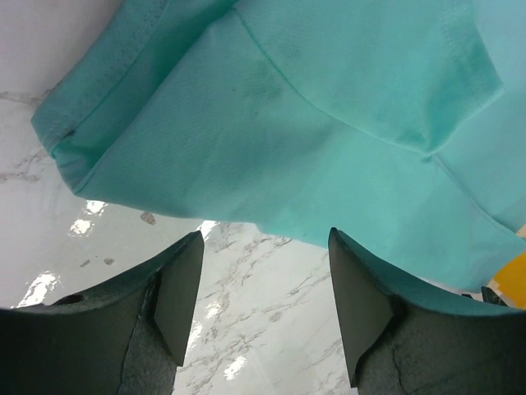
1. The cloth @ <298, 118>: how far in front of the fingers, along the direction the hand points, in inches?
Approx. 2.7 inches.
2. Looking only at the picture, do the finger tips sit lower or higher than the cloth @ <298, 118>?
Lower.
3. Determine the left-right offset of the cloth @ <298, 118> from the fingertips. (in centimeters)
1.9 centimeters to the right.
